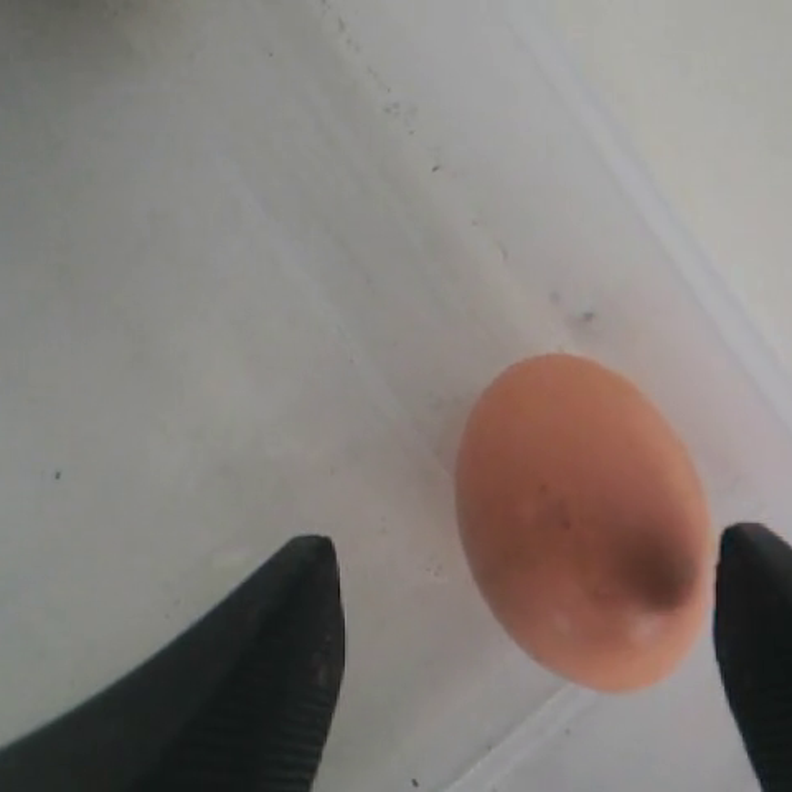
[INFO] gripper aim correction toward the brown egg at 583,520 (centimeters): right: 1 / up: 1
[INFO] end effector approach offset of the brown egg at 583,520 (centimeters): 1
